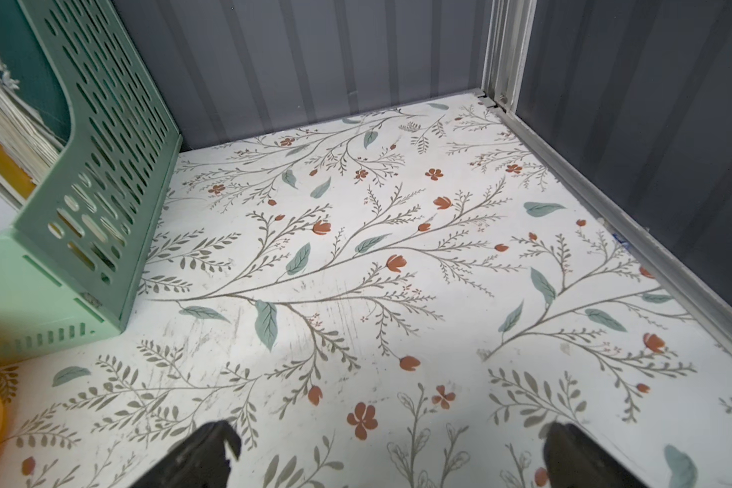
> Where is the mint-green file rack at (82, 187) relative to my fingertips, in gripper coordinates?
left 206 mm; up 22 mm; forward 152 mm
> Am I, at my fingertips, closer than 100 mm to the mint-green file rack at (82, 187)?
no
